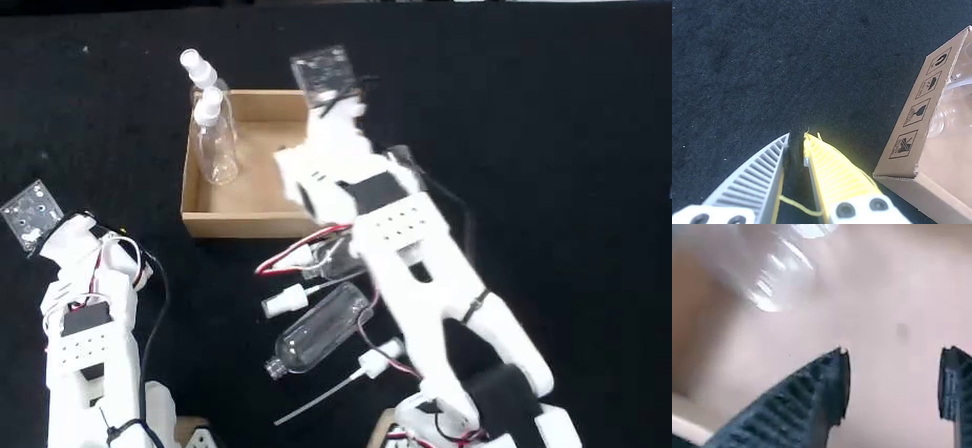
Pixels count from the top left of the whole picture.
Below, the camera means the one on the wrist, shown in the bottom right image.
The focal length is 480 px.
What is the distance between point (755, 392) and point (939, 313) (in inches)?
3.73

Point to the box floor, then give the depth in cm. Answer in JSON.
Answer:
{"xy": [914, 277], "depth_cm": 23.2}

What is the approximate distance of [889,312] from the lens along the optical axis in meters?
0.232

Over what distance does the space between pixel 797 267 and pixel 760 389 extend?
0.063 m

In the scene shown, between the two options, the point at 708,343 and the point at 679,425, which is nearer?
the point at 679,425

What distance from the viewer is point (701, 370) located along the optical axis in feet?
0.812

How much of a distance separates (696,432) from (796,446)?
3.82 inches

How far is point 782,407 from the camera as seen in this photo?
4.22 inches

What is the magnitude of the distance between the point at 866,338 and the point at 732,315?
0.070 metres

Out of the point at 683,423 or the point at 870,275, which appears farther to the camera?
the point at 870,275

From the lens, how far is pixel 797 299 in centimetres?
24.4

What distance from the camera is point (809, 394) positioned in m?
0.112

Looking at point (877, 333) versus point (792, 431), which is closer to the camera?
point (792, 431)

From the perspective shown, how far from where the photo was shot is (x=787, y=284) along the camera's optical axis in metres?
0.247

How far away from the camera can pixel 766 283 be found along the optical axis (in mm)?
249

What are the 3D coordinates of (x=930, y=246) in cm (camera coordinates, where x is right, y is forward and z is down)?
(5.4, 23.4, -4.5)

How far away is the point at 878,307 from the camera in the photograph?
233 mm

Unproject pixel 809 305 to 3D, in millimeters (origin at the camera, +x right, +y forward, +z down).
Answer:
(-6, 242, -15)
